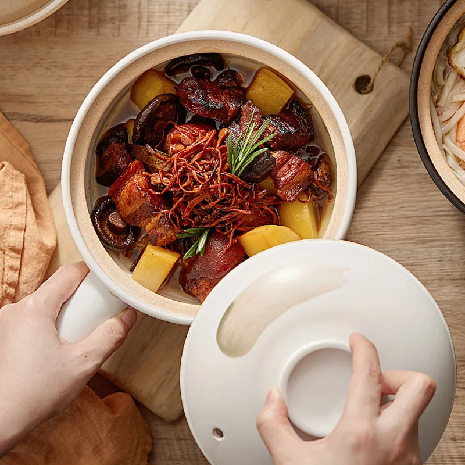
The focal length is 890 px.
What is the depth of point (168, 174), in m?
0.629
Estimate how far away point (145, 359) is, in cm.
70.4
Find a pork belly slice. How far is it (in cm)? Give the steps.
Position in the image: (142, 204)
Edge pixels: (122, 172), (167, 243)
Size in the image = √((167 − 122)² + (243 − 172)²) = 84 px
Real size ≈ 6.0 cm
Distance from the camera = focal length × real size / size in the image = 890 × 6.0 / 84 = 63.6 cm
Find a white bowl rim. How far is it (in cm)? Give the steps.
Position in the image: (133, 58)
Edge pixels: (68, 224), (317, 77)
Size in the image = √((317 − 68)² + (224 − 77)²) = 289 px
Real size ≈ 19.4 cm
Distance from the camera = focal length × real size / size in the image = 890 × 19.4 / 289 = 59.7 cm
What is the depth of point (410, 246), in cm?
70.7
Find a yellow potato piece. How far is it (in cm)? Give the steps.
Position in the image: (265, 238)
Edge pixels: (240, 243), (294, 232)
Size in the image = √((294 − 240)² + (243 − 232)²) = 55 px
Real size ≈ 3.9 cm
Distance from the camera = focal length × real size / size in the image = 890 × 3.9 / 55 = 63.1 cm
